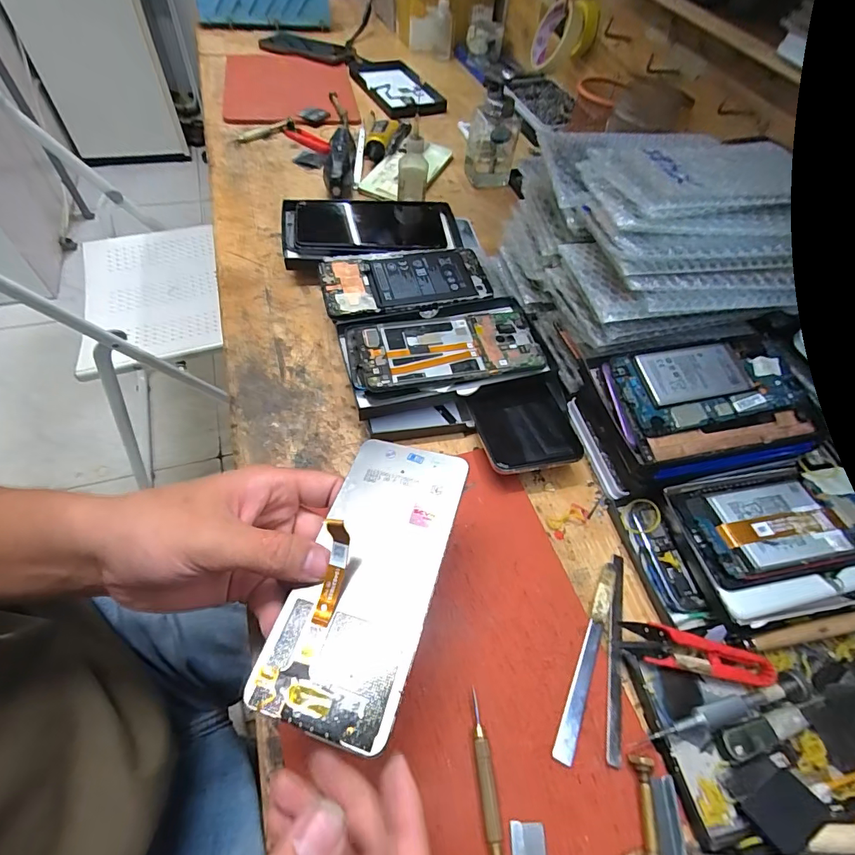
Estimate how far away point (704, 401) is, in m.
0.340
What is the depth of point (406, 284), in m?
0.428
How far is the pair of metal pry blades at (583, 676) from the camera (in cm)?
28.5
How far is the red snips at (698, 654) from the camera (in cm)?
28.3
